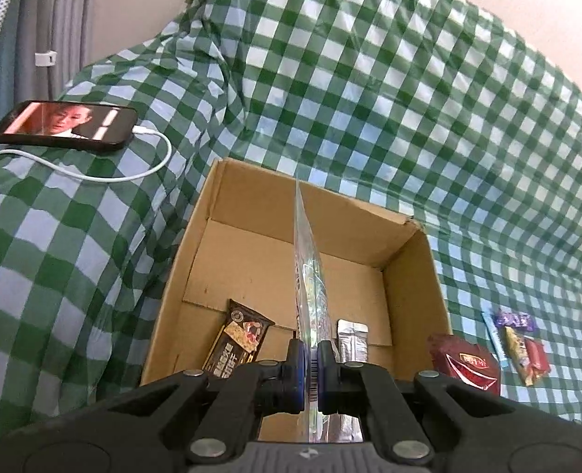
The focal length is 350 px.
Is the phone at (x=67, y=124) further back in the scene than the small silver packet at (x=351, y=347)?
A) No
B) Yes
A) No
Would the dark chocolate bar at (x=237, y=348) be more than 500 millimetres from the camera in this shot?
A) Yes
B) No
B) No
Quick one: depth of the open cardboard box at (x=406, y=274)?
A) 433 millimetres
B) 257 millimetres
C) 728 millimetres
A) 433 millimetres
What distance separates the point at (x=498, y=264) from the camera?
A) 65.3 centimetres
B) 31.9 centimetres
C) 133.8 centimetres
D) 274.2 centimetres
A) 65.3 centimetres
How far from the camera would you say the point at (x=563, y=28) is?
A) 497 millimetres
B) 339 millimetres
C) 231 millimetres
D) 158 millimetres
A) 497 millimetres
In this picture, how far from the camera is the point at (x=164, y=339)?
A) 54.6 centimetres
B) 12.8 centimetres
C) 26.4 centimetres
C) 26.4 centimetres
